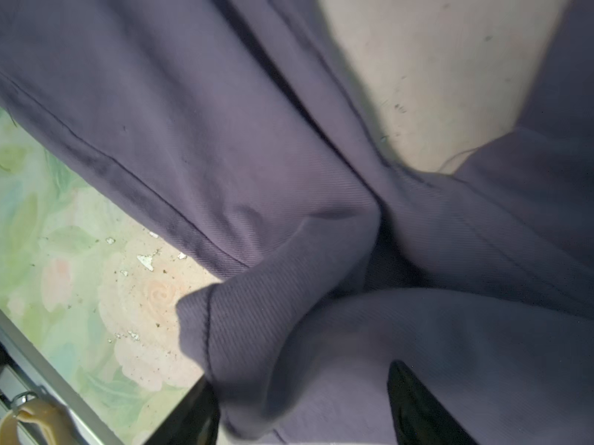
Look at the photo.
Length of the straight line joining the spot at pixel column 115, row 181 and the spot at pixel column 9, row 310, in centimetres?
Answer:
Approximately 15.5 centimetres.
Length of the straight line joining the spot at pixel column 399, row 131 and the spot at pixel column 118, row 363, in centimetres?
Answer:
Approximately 26.3 centimetres.
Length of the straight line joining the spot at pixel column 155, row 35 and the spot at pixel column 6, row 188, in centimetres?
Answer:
Approximately 18.7 centimetres.
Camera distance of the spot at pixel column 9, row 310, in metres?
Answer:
It's roughly 0.221 metres from the lens.
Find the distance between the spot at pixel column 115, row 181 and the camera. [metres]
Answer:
Around 0.192 metres.
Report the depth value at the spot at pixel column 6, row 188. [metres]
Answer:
About 0.222 metres.
